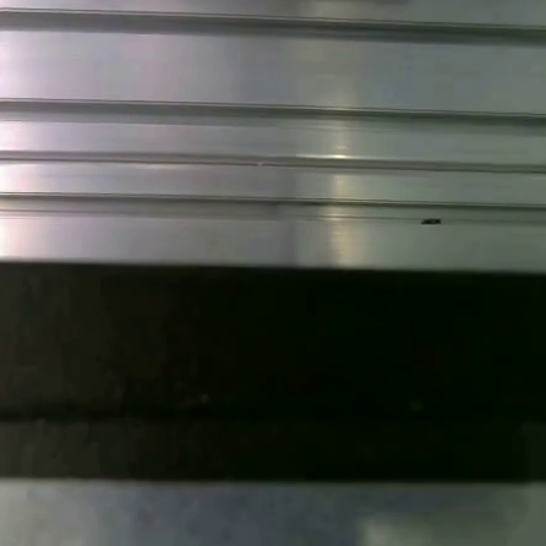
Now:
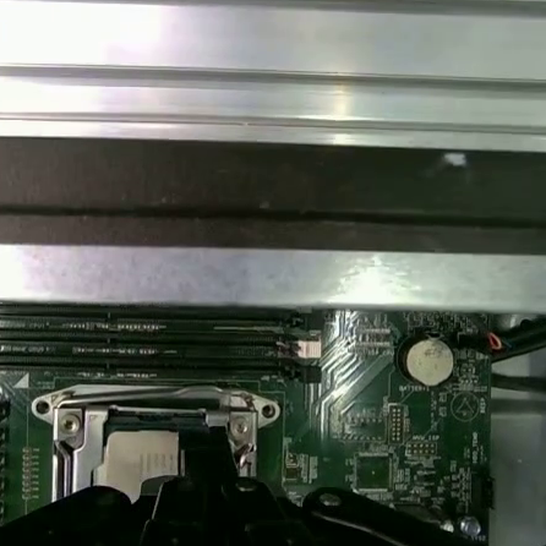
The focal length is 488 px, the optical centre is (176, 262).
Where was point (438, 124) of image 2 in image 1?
[445, 161]
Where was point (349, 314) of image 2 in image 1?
hidden
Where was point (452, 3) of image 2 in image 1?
[456, 36]
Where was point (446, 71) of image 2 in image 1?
[451, 106]
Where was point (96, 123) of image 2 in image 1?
[84, 161]
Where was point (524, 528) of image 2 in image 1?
out of view
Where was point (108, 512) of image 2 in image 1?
on the gripper
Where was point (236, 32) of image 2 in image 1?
[234, 65]
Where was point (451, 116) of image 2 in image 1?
[457, 153]
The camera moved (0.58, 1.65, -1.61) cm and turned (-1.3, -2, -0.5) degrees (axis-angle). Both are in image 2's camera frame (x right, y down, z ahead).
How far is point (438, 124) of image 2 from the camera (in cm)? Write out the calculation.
In image 1: (445, 161)
Lens distortion: small
Corrected for the turn = (445, 161) rotated by (1.3, 2, 0.5) degrees = (470, 150)
Shift in x = 470 - 438 = 32 px
Pixels from centre = 470 - 176 = 294 px
Depth = (focal length · move right - pixels from centre · move ahead) / shift = (488 · 0.58 - 294 · (-1.61)) / 32 = (283.04 - (-473.34)) / 32 = 756.38 / 32 = 23.6 cm
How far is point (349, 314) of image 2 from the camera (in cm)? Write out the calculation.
In image 1: hidden, so can't triangulate
Depth by eye ≈ 20.5 cm
